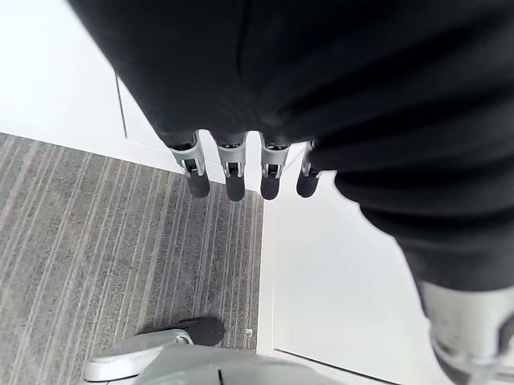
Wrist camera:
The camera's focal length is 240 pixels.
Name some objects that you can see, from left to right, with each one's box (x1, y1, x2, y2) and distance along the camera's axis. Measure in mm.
white cabinet: [0, 0, 123, 156], 436 mm
white cabinet: [258, 173, 449, 385], 368 mm

